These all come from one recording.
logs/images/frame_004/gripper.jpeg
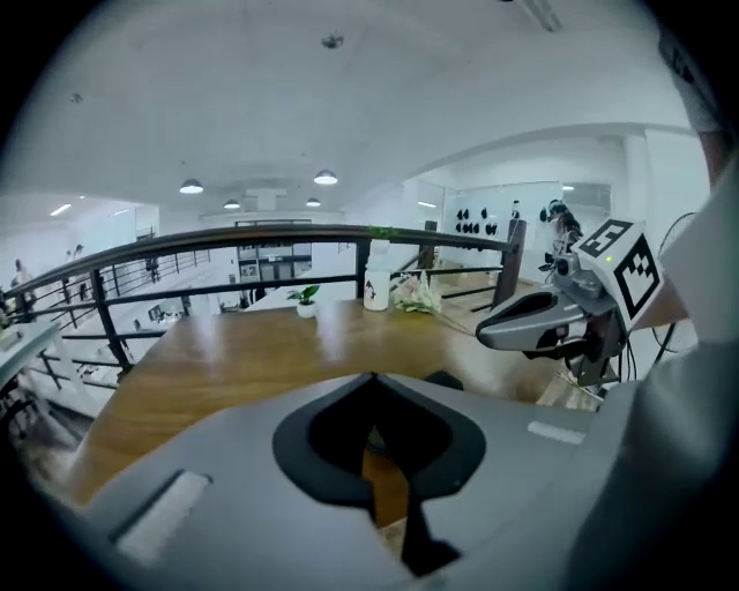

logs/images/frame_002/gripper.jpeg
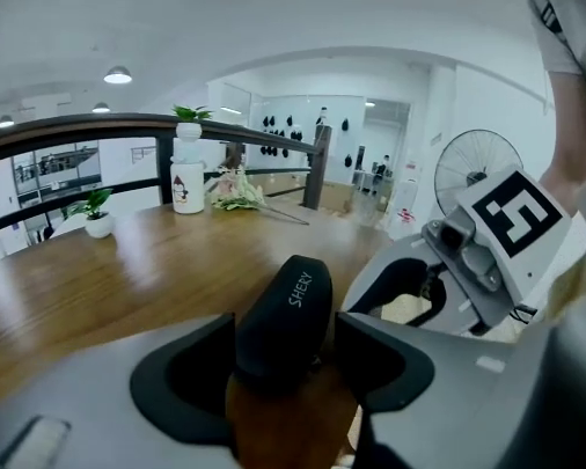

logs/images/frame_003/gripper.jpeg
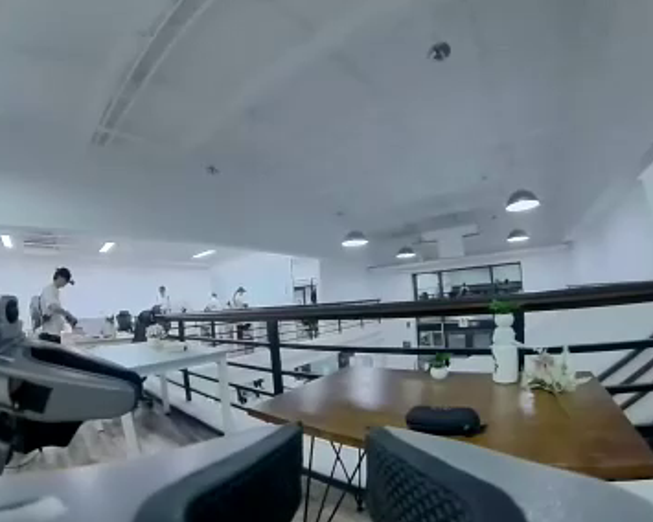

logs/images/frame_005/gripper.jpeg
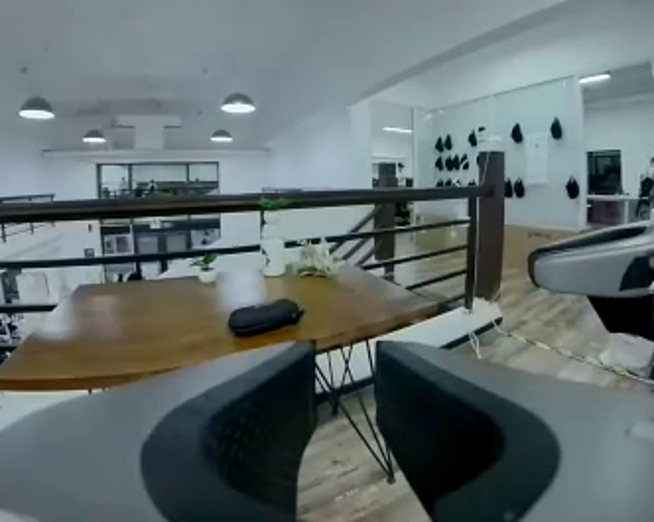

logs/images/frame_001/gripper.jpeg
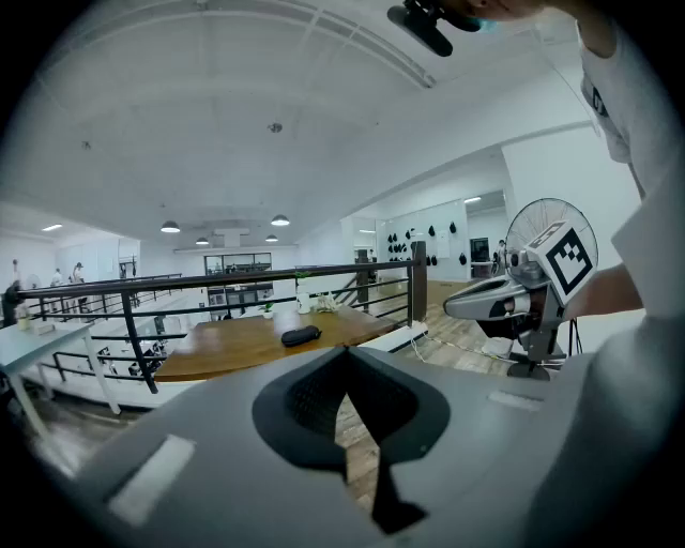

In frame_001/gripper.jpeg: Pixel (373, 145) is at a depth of 2348 millimetres.
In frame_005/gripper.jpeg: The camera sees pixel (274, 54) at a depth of 3634 millimetres.
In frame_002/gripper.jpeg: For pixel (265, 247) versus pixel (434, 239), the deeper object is pixel (265, 247).
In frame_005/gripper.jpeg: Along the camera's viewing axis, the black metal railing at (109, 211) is 935 millimetres out.
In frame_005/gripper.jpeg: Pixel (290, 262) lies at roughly 1161 millimetres from the camera.
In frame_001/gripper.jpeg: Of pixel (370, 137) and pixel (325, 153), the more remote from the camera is pixel (325, 153).
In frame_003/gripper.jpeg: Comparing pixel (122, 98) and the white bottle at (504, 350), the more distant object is pixel (122, 98).
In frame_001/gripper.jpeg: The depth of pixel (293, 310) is 1038 millimetres.
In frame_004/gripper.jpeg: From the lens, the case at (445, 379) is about 224 millimetres away.
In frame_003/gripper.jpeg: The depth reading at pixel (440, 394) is 730 millimetres.
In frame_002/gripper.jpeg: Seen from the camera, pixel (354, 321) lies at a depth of 81 millimetres.
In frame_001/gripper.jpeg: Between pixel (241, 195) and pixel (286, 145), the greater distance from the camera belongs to pixel (241, 195).
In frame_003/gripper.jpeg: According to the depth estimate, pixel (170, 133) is 3176 millimetres from the camera.
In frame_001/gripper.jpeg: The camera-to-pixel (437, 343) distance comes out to 1683 millimetres.
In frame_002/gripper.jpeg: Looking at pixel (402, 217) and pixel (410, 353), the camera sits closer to pixel (410, 353).
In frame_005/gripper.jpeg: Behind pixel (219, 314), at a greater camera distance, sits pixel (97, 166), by 4102 millimetres.
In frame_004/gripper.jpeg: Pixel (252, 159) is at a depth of 2897 millimetres.
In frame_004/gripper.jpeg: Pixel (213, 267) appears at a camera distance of 4202 millimetres.
